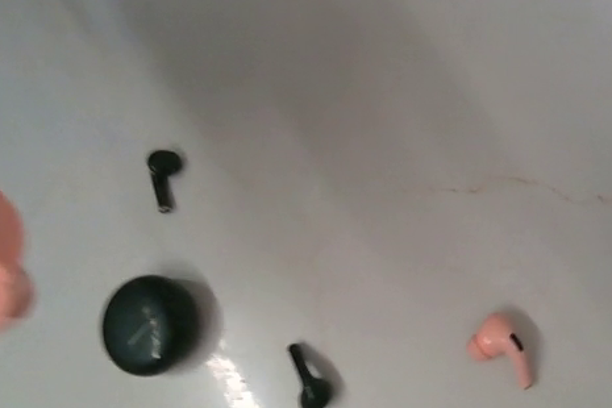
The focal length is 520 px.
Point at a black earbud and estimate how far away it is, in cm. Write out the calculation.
Location: (163, 163)
Edges: (165, 150), (165, 212)
Size in the image = 212 - 150 = 62 px
Actual size ≈ 3.2 cm
Depth = focal length · actual size / size in the image = 520 · 3.2 / 62 = 26.8 cm
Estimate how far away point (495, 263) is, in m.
0.222
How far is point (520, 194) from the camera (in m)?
0.223
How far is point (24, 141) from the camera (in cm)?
30.4
